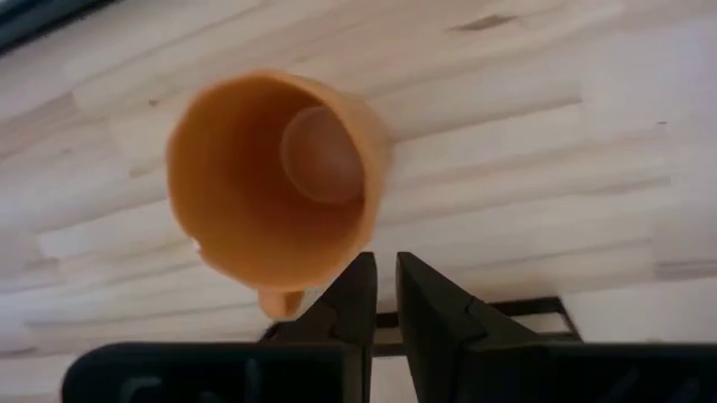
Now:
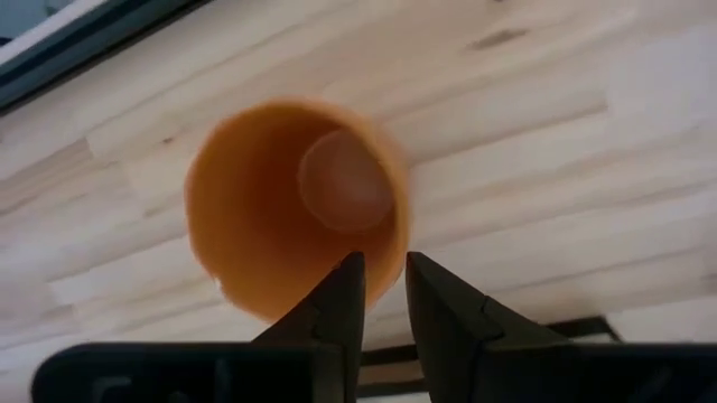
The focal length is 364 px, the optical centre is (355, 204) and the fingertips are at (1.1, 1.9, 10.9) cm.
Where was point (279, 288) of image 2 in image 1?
[257, 253]
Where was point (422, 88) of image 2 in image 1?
[408, 68]
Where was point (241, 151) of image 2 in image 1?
[222, 121]
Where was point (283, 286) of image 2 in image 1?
[261, 251]
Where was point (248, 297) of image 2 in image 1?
[226, 260]
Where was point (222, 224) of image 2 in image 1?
[202, 190]
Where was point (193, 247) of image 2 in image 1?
[173, 211]
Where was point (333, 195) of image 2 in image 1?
[312, 168]
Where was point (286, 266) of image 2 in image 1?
[264, 234]
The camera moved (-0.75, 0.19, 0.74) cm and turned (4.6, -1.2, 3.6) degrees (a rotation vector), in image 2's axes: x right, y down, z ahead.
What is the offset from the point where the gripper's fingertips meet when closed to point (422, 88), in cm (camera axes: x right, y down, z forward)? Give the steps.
In image 1: (408, 68)
Lens distortion: small
With the camera's turn undone = (408, 68) rotated by (-4.6, 1.2, -3.6) degrees = (407, 97)
Shift in x = 407 - 422 = -15 px
Pixels from centre = 407 - 355 = 52 px
Depth = (focal length * move right - pixels from centre * move ahead) / shift = (364 * (-0.75) - 52 * 0.74) / (-15) = (-273 - 38.48) / (-15) = -311.48 / (-15) = 20.8 cm
Right of the camera = (x - centre x) * depth / focal length = (422 - 355) * 20.8 / 364 = 3.8 cm
Down from the camera = (y - centre y) * depth / focal length = (88 - 204) * 20.8 / 364 = -6.6 cm
Offset = (right, down, depth) - fingertips = (3.8, -6.6, 20.8) - (1.1, 1.9, 10.9) = (2.7, -8.5, 9.9) cm
If I closed now, would that point be between the fingertips? no
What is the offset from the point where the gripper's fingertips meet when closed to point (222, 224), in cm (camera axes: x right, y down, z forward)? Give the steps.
In image 1: (202, 190)
Lens distortion: small
With the camera's turn undone = (202, 190) rotated by (-4.6, 1.2, -3.6) degrees = (211, 229)
Shift in x = 211 - 222 = -11 px
Pixels from centre = 211 - 355 = -144 px
Depth = (focal length * move right - pixels from centre * move ahead) / shift = (364 * (-0.75) - (-144) * 0.74) / (-11) = (-273 - (-106.56)) / (-11) = -166.44 / (-11) = 15.1 cm
Right of the camera = (x - centre x) * depth / focal length = (222 - 355) * 15.1 / 364 = -5.5 cm
Down from the camera = (y - centre y) * depth / focal length = (224 - 204) * 15.1 / 364 = 0.8 cm
Offset = (right, down, depth) - fingertips = (-5.5, 0.8, 15.1) - (1.1, 1.9, 10.9) = (-6.6, -1.1, 4.2) cm
If I closed now, would that point be between the fingertips? no
